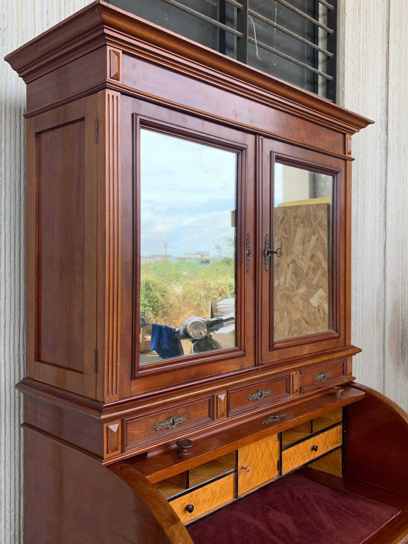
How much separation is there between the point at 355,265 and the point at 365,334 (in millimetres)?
447

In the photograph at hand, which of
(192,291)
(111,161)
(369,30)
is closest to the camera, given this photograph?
(111,161)

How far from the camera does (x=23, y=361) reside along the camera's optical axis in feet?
4.91

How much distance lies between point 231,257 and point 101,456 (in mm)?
692

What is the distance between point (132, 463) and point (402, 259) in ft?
8.26

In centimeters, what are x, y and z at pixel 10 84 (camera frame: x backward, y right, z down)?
(-145, -62, -60)

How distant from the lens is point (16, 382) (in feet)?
4.85

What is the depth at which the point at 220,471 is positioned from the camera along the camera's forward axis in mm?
1454

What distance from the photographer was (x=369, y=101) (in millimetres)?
2809

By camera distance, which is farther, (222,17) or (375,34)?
(375,34)

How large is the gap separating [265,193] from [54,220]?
69 cm

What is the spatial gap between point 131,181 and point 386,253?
226 centimetres

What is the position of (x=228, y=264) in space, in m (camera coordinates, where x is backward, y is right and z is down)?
(-1.45, 0.08, -0.02)

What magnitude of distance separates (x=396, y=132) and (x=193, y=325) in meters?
2.37

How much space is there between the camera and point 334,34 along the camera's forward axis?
8.61 feet

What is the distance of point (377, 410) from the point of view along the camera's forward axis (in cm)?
193

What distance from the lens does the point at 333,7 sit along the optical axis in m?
2.61

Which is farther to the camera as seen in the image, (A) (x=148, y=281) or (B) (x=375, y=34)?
(B) (x=375, y=34)

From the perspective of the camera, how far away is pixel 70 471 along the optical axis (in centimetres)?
123

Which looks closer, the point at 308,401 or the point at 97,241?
the point at 97,241

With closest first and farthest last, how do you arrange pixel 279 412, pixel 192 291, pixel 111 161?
1. pixel 111 161
2. pixel 192 291
3. pixel 279 412

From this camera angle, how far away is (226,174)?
1433 mm

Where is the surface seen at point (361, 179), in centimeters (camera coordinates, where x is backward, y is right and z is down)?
(-278, 96, -56)
